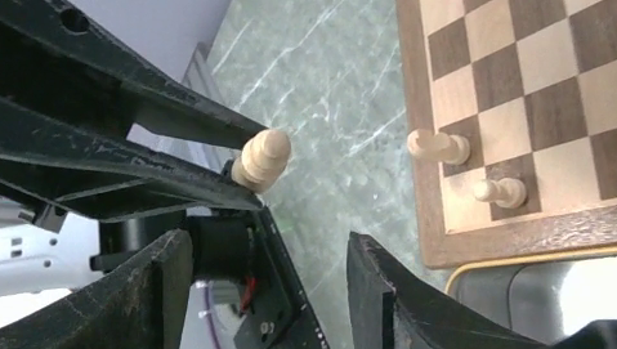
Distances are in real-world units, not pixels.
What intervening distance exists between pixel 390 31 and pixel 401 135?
82 millimetres

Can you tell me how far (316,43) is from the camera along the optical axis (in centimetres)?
50.2

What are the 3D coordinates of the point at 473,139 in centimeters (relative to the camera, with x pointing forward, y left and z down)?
(31.8, -9.3, -2.0)

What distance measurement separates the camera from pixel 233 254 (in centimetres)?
51.6

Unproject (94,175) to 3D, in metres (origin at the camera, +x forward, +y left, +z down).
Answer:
(0.198, 0.077, 0.000)

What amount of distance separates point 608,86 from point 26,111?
24.1cm

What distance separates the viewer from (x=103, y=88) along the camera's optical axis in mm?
190

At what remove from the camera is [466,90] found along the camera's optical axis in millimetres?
326

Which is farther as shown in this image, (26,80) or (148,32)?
(148,32)

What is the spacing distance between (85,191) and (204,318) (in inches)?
17.55

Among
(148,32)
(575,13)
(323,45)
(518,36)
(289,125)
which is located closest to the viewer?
(575,13)

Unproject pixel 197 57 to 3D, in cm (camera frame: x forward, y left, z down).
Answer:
(71.7, 14.4, -15.1)

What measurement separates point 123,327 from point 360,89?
37.6cm

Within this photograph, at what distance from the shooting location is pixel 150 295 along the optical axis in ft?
0.34

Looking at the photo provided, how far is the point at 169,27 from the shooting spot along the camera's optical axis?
68.3cm

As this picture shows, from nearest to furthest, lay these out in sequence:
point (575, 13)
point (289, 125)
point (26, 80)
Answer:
point (26, 80) → point (575, 13) → point (289, 125)

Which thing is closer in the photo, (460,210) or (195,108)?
(195,108)

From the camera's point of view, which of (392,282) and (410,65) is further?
(410,65)

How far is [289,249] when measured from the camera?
508 millimetres

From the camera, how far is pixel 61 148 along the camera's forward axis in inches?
6.81

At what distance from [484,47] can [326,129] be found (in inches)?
7.30

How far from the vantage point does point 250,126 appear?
7.47 inches

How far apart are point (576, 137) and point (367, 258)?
0.20m
